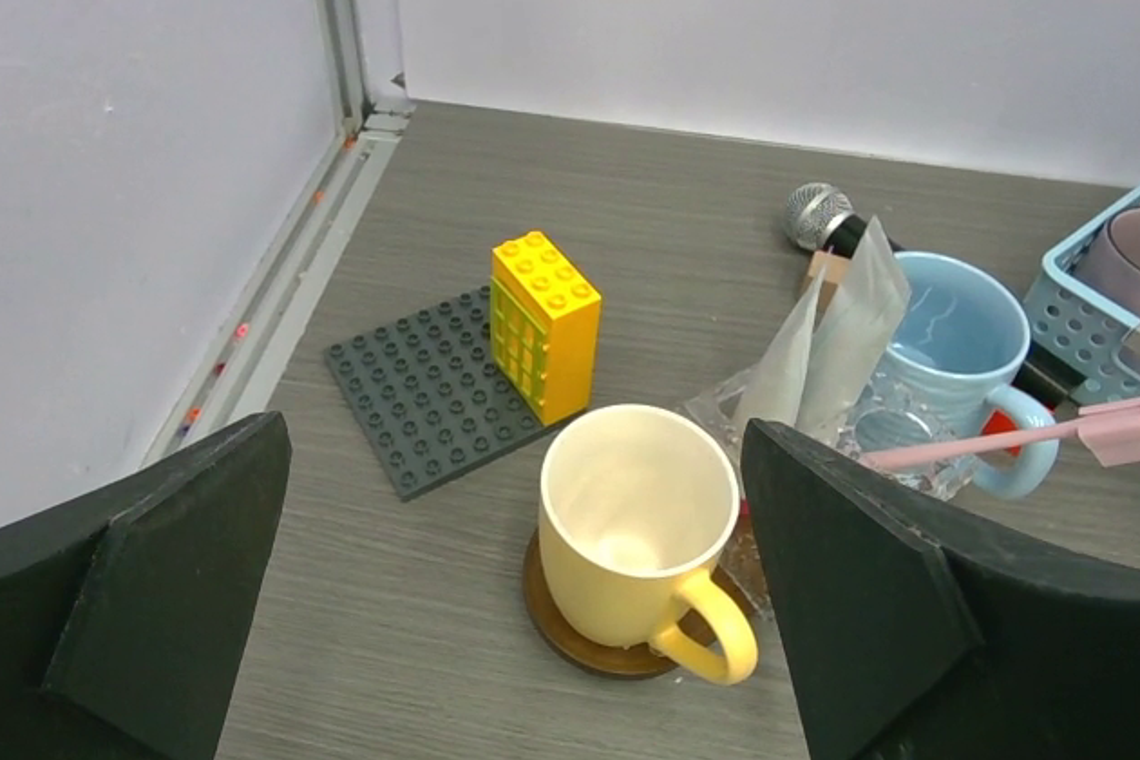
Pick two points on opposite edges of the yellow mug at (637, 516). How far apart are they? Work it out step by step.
Physical span ≈ 11.8 cm
Opposite edges: (625, 403), (653, 655)
Span in the image = √((653 - 625)² + (655 - 403)²) = 254 px
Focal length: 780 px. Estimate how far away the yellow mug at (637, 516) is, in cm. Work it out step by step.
Distance from the camera = focal length × physical span / span in the image = 780 × 11.8 / 254 = 36.2 cm
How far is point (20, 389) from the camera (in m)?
0.405
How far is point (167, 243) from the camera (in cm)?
51.4
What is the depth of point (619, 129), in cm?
71.1
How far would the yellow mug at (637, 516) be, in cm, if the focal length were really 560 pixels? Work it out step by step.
Distance from the camera = focal length × physical span / span in the image = 560 × 11.8 / 254 = 26.0 cm
